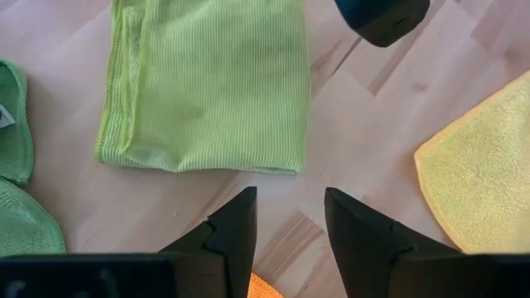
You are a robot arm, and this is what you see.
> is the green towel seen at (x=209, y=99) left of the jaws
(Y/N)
Y
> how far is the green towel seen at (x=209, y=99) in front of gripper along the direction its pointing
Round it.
around 12cm
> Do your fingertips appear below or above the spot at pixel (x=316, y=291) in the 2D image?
above
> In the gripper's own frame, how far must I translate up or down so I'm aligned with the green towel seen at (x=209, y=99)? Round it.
2cm up
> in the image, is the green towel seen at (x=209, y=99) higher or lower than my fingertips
higher
